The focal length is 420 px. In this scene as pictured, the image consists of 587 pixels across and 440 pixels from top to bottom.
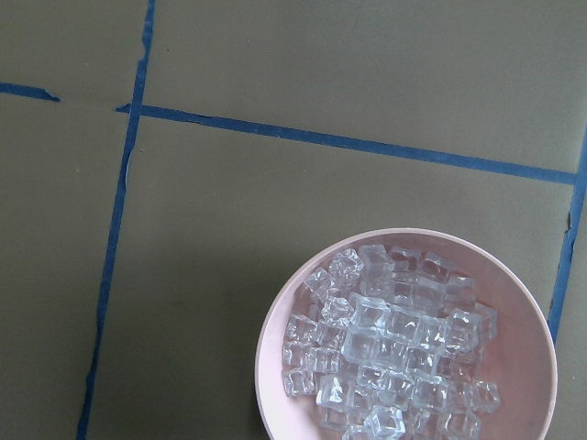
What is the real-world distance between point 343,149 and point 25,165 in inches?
11.89

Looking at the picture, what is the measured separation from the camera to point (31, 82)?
0.401 m

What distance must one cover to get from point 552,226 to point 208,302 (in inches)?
12.35

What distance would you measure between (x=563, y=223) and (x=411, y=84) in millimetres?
180

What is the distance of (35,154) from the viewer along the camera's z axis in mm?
403

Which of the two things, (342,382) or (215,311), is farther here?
(215,311)

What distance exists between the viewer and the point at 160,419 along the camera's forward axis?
39.9cm

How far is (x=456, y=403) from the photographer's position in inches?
12.98

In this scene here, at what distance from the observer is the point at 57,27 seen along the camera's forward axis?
39.8 centimetres

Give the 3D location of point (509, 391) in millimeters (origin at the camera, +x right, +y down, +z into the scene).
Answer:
(161, 130, 317)

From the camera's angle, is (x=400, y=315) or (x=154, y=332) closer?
(x=400, y=315)

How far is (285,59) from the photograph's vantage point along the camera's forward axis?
15.08 inches

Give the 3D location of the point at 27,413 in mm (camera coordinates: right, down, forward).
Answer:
(-258, 189, 408)

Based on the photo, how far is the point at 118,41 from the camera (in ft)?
1.292

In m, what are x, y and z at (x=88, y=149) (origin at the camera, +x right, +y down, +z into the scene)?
(-0.194, -0.065, 0.399)

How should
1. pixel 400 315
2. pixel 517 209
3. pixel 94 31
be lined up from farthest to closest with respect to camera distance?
pixel 94 31 > pixel 517 209 > pixel 400 315

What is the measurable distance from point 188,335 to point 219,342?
3.0cm

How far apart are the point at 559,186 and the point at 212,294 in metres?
0.323

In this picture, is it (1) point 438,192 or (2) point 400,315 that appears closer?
(2) point 400,315

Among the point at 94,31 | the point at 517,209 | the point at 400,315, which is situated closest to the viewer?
the point at 400,315

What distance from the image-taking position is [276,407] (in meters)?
0.312

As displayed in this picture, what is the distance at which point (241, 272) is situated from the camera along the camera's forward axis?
1.282 ft

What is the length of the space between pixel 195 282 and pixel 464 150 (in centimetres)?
27.0
